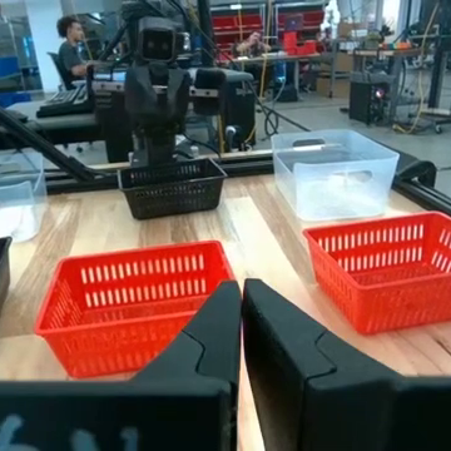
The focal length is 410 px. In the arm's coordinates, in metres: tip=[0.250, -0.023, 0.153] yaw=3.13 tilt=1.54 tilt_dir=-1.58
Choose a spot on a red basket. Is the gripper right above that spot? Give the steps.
Red basket: at (392, 252)
Going straight down, the gripper lands: below the image
Error right in the image ≈ 0.180 m
Error up in the image ≈ 0.286 m
Image right, in the arm's axes = (cos(yaw), sin(yaw)) = (cos(3.13), sin(3.13)) = (-1.000, 0.012)
Image up, in the arm's axes = (-sin(yaw), cos(yaw)) = (-0.012, -1.000)
Move = error right * image right + error up * image up = 0.180 * (-1.000, 0.012) + 0.286 * (-0.012, -1.000) = (-0.183, -0.284) m
Goal = tip + move = (0.250, -0.023) + (-0.183, -0.284) = (0.067, -0.307) m
Length of the move = sqrt((-0.183)^2 + (-0.284)^2) = 0.338 m
Lined up (within 0.02 m)? 0.338 >= 0.02, so no
